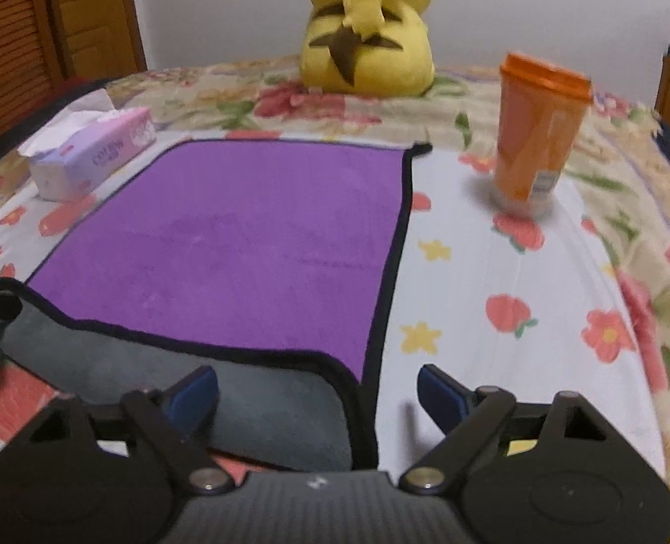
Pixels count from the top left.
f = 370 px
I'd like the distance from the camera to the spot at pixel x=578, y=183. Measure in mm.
Approximately 365 millimeters.
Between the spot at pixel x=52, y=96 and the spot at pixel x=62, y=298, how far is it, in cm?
80.5 centimeters
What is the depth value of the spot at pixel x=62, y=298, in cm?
22.1 centimeters from the camera.
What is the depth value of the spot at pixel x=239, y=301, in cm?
The camera is 21.9 centimeters from the spot at pixel x=239, y=301.
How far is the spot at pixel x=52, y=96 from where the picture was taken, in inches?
The camera is 25.3 inches from the spot at pixel x=52, y=96.
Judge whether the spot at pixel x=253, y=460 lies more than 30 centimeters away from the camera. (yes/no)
no
